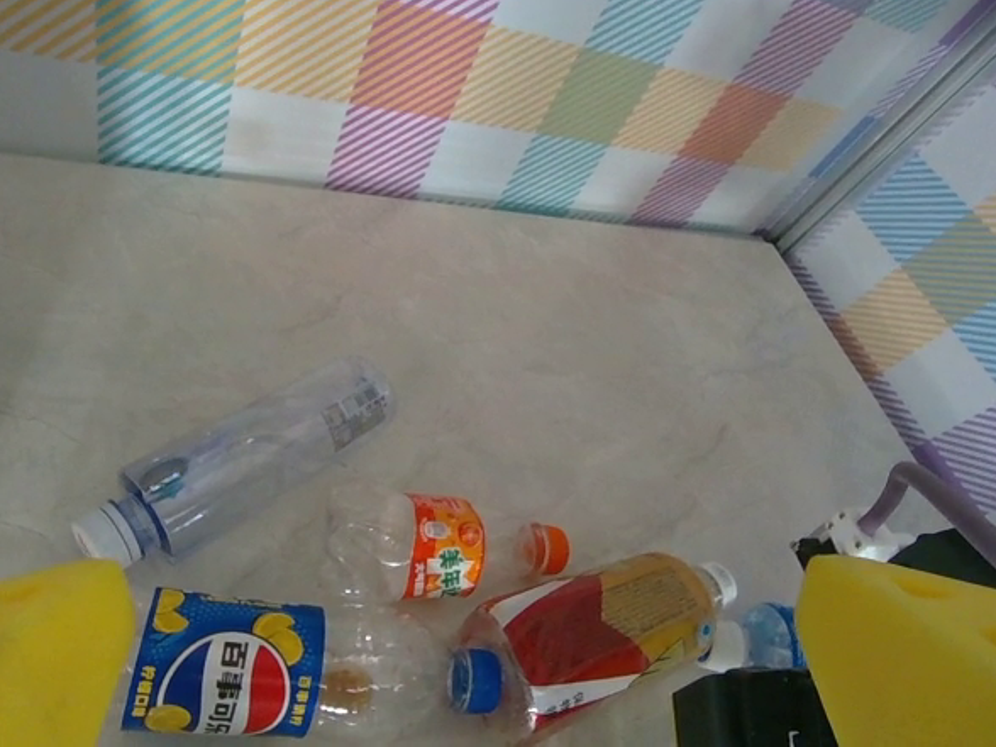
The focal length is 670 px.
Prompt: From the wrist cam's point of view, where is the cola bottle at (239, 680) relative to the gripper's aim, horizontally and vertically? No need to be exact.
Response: 9 centimetres left and 18 centimetres down

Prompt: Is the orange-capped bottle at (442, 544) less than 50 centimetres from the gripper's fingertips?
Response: yes

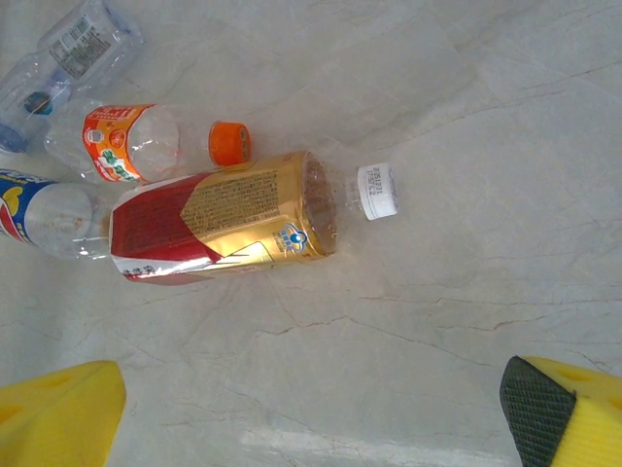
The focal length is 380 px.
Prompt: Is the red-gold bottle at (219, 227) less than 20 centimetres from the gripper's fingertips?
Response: yes

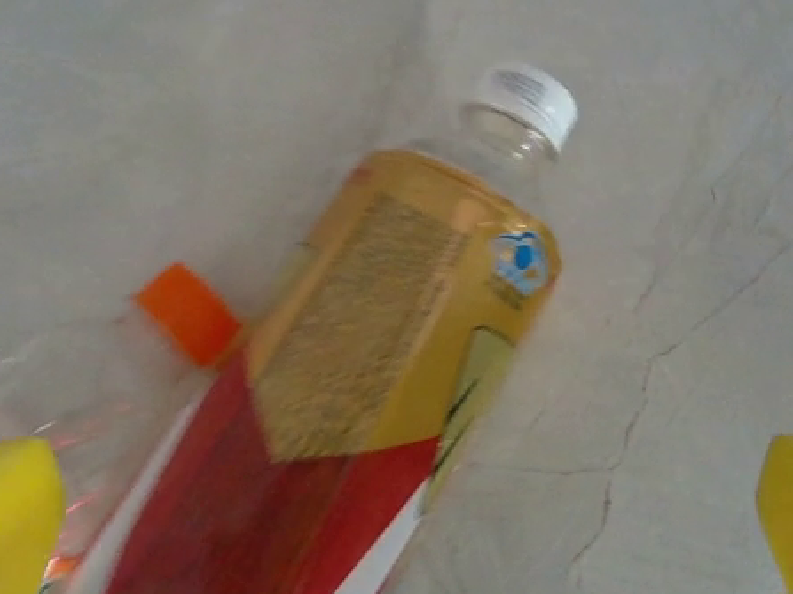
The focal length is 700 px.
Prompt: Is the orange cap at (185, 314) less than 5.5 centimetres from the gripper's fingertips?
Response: no

